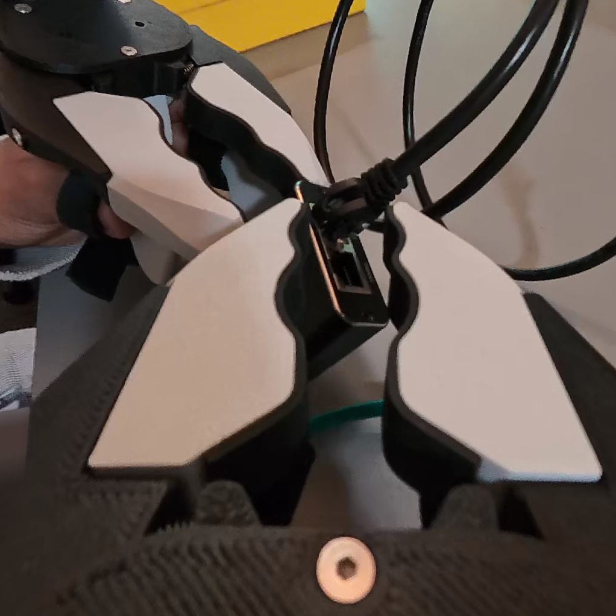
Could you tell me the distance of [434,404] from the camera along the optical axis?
0.075m

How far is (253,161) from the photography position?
18.2 centimetres

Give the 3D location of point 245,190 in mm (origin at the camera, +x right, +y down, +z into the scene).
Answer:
(-26, -53, 207)

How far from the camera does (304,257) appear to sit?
0.130 m

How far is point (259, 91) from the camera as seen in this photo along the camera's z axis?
19.3 centimetres

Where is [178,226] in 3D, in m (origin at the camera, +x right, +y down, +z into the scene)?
(-0.039, -0.027, 0.152)

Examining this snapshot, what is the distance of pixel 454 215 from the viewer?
0.256 m

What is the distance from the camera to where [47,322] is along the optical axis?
28.0cm

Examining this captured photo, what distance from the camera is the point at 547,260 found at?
0.735 ft

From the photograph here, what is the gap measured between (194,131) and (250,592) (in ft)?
0.625

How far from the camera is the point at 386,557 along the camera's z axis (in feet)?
0.183

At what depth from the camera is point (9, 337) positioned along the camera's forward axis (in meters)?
0.416

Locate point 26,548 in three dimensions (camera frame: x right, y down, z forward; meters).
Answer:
(-0.031, 0.026, 0.063)
